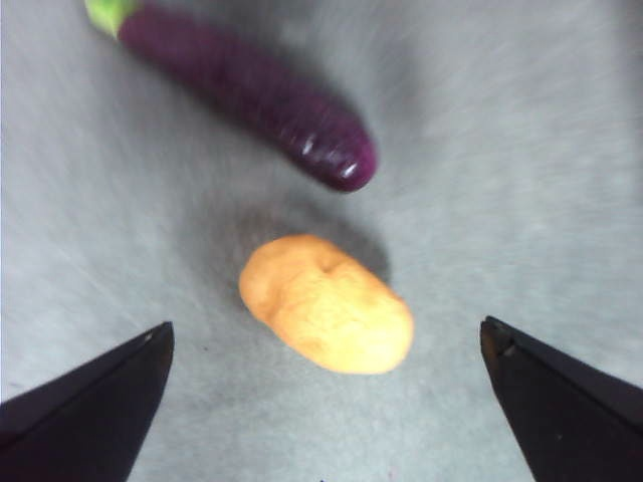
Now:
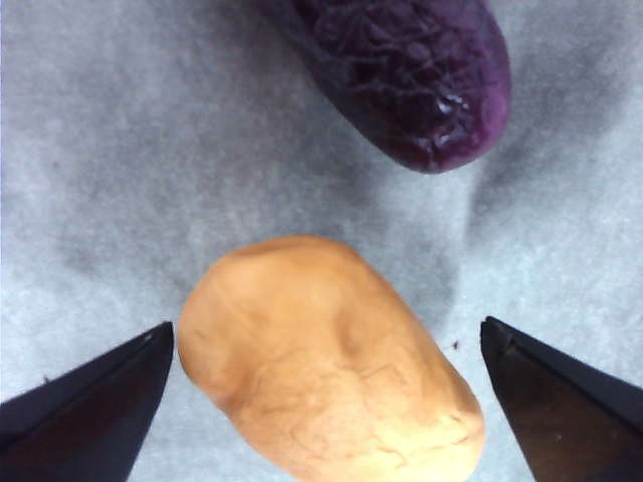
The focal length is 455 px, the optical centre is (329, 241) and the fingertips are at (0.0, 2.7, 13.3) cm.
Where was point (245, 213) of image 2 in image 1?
[262, 236]
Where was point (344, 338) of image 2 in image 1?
[321, 264]
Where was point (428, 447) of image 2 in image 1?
[376, 317]
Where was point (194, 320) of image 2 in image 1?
[248, 273]
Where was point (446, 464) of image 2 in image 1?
[388, 326]
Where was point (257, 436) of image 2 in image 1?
[288, 324]
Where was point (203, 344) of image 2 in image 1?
[254, 284]
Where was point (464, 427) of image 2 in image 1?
[394, 306]
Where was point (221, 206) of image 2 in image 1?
[249, 235]
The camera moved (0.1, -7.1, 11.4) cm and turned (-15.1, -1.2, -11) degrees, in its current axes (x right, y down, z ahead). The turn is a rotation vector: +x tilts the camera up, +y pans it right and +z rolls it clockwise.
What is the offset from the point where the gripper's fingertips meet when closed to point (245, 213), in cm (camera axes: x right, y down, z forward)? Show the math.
Same point in image 1: (262, 236)
Lens distortion: small
Corrected for the turn = (262, 236) rotated by (15.1, 1.2, 11) degrees = (283, 101)
Shift in y = 101 - 213 = -112 px
Pixels from centre = 101 - 241 = -140 px
Depth = (focal length * move down - pixels from centre * move ahead) / shift = (455 * (-7.1) - (-140) * 11.4) / (-112) = (-3230.5 - (-1596)) / (-112) = -1634.5 / (-112) = 14.6 cm
Right of the camera = (x - centre x) * depth / focal length = (245 - 329) * 14.6 / 455 = -2.7 cm
Down from the camera = (y - centre y) * depth / focal length = (213 - 241) * 14.6 / 455 = -0.9 cm
From the fingertips = (right, down, depth) - fingertips = (-2.7, -0.9, 14.6) - (0.0, 2.7, 13.3) = (-2.7, -3.6, 1.3) cm
Between the fingers? no
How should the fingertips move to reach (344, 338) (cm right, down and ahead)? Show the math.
Same point in image 1: (321, 264)
Lens distortion: small
Corrected for the turn = (321, 264) rotated by (15.1, 1.2, 11) degrees = (338, 142)
Shift in y = 142 - 338 = -196 px
Pixels from centre = 142 - 241 = -99 px
Depth = (focal length * move down - pixels from centre * move ahead) / shift = (455 * (-7.1) - (-99) * 11.4) / (-196) = (-3230.5 - (-1128.6)) / (-196) = -2101.9 / (-196) = 10.7 cm
Right of the camera = (x - centre x) * depth / focal length = (344 - 329) * 10.7 / 455 = 0.4 cm
Down from the camera = (y - centre y) * depth / focal length = (338 - 241) * 10.7 / 455 = 2.3 cm
From the fingertips = (right, down, depth) - fingertips = (0.4, 2.3, 10.7) - (0.0, 2.7, 13.3) = (0.4, -0.4, -2.6) cm
Between the fingers? maybe
